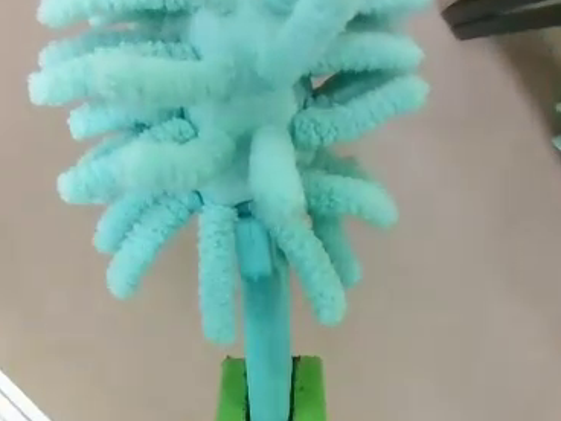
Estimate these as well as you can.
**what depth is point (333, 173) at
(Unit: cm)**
10.9 cm

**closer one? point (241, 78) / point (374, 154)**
point (241, 78)

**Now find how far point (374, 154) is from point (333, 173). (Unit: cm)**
27.3 cm

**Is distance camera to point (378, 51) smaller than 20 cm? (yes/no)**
yes

